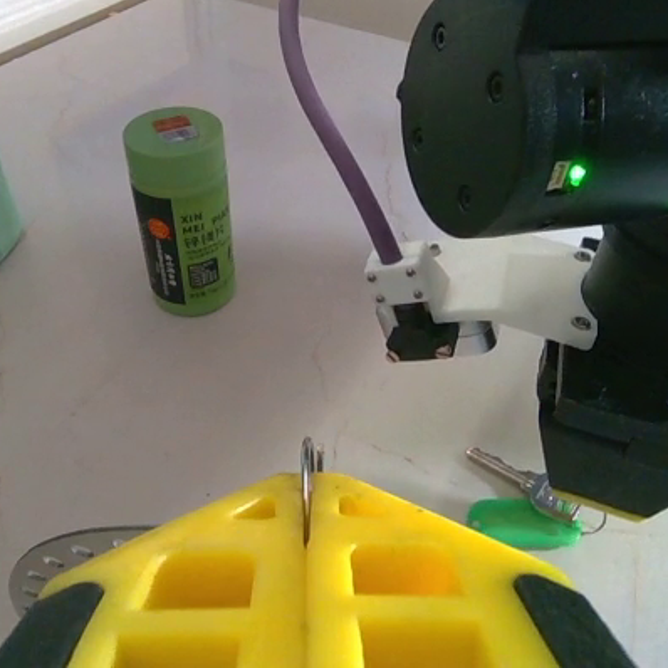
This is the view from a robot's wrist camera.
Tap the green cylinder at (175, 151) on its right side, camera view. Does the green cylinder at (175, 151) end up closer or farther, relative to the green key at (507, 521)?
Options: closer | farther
farther
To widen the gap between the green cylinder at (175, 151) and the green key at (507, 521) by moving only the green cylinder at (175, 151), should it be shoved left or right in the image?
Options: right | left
left
